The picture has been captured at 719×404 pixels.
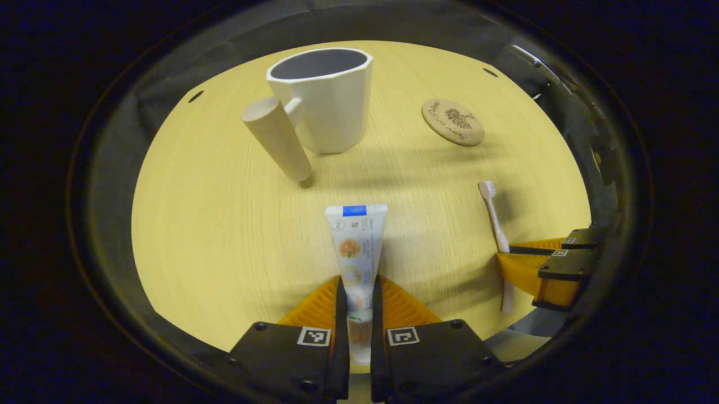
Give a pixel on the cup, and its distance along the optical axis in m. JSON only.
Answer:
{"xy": [321, 101], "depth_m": 0.103}

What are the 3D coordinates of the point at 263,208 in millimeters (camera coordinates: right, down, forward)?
(-101, 6, 167)

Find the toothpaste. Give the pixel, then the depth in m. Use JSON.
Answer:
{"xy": [356, 246], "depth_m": 0.113}

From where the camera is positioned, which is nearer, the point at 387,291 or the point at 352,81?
the point at 352,81

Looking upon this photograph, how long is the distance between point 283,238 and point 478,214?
209 mm

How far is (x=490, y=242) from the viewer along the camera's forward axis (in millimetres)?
159

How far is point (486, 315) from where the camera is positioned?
0.13 meters

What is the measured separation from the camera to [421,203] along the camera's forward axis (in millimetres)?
170

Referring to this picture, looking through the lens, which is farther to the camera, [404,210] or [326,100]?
[404,210]

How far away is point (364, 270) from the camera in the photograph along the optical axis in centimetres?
11.4

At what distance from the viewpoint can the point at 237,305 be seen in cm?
13.5

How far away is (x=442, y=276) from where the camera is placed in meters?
0.15

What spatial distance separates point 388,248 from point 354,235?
0.06 metres

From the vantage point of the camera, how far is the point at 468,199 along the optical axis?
0.17 m

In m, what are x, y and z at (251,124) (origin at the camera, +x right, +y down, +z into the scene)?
(-0.056, -0.047, 0.072)

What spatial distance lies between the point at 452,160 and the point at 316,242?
0.18 metres

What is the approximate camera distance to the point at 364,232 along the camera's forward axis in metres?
0.11

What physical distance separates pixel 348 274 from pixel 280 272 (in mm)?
80

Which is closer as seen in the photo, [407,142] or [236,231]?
[236,231]
